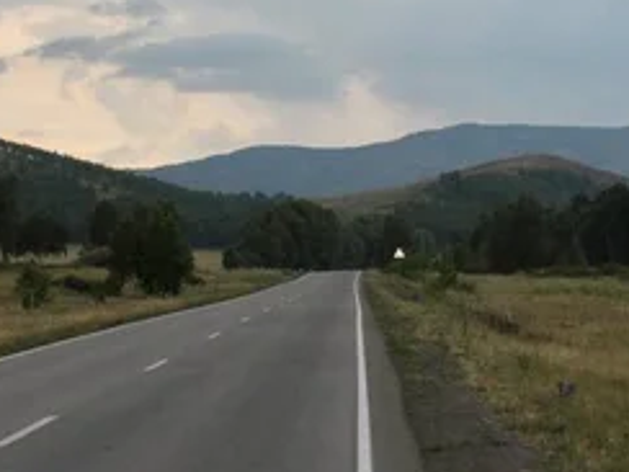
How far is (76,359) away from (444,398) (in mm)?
10159

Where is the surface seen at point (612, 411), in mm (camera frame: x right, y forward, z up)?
(3845, 17117, -2264)

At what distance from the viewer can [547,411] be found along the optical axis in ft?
55.9

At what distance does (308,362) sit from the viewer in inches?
1059

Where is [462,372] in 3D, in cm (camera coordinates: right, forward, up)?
(267, 2393, -244)

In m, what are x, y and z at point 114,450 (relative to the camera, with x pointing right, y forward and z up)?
(-2.08, 14.43, -2.23)

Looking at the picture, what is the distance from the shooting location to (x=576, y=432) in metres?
15.0

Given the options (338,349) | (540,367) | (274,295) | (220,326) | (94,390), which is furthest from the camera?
(274,295)

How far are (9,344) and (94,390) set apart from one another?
11635 millimetres

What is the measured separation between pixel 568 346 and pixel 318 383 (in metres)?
14.3

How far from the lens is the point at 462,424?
1660cm

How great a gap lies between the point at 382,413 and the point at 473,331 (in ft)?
63.8

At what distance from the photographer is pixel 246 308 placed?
2130 inches

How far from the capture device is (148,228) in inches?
2907

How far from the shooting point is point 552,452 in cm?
1385

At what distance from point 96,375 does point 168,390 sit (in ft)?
10.2

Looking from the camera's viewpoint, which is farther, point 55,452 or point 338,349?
point 338,349

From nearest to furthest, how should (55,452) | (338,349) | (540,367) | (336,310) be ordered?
(55,452) < (540,367) < (338,349) < (336,310)

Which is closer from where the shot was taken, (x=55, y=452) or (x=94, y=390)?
(x=55, y=452)

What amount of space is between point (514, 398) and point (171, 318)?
28.4 m

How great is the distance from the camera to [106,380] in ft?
74.4

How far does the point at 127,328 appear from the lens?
1543 inches
